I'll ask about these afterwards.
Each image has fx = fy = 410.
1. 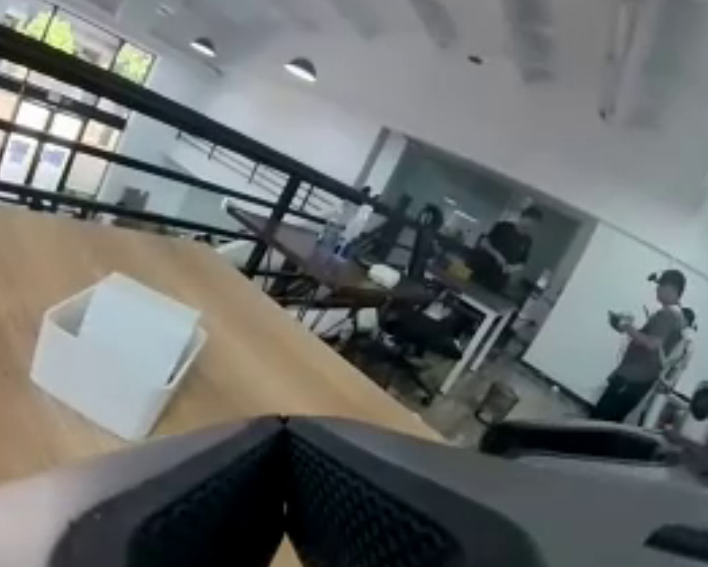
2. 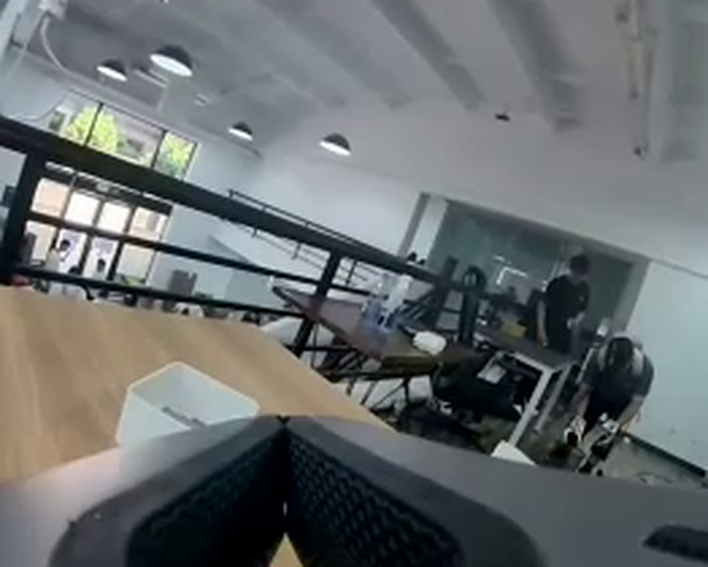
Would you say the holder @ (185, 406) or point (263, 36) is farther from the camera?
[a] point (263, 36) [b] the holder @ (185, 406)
a
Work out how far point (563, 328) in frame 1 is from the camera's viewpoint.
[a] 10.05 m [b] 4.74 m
b
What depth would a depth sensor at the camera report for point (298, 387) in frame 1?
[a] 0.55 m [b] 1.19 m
a
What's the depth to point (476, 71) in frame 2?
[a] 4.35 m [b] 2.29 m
a
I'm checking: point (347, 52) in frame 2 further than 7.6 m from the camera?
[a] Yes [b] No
b
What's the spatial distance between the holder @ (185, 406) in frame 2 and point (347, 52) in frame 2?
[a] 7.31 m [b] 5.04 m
b
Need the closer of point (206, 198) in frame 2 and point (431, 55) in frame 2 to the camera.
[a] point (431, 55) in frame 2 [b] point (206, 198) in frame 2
b
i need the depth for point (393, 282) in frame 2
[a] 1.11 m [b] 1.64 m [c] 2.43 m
b
